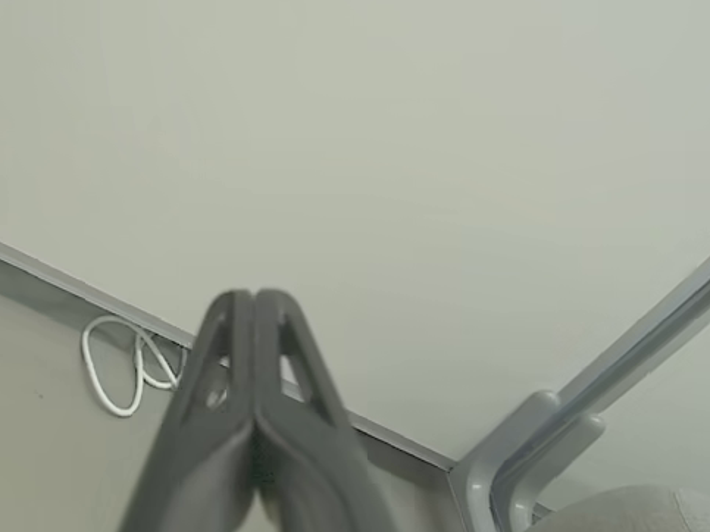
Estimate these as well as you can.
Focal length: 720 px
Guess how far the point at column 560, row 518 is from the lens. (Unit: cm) 72.5
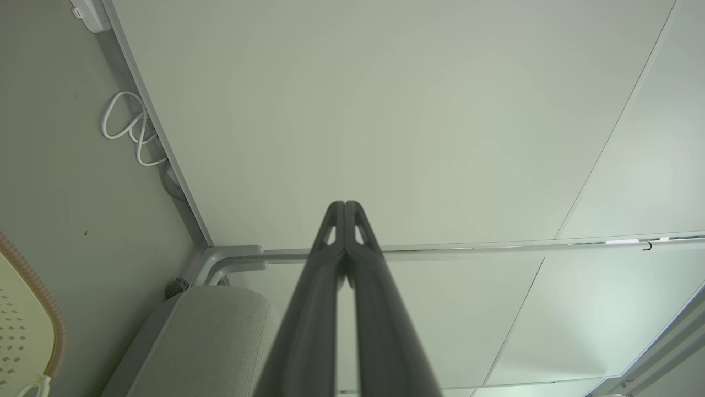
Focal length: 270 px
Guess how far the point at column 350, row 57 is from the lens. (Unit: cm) 59.0
